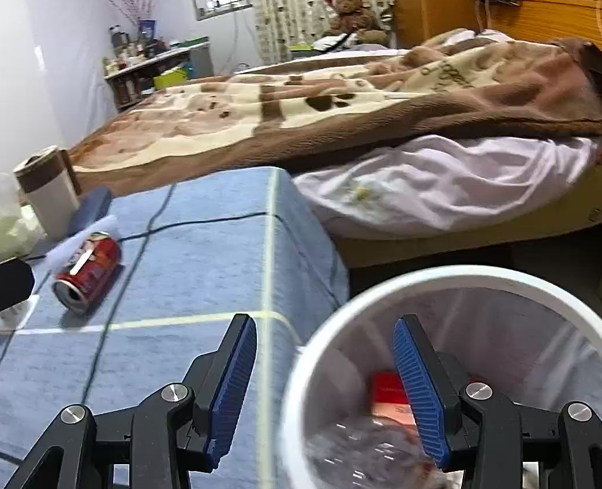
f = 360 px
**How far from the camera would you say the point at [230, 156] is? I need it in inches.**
27.1 inches

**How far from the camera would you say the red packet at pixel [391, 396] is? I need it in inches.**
10.8 inches

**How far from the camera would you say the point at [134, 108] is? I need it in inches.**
55.0 inches

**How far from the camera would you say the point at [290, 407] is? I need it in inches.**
8.0 inches

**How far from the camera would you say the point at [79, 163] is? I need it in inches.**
34.6 inches

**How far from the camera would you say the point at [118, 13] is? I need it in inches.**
82.9 inches

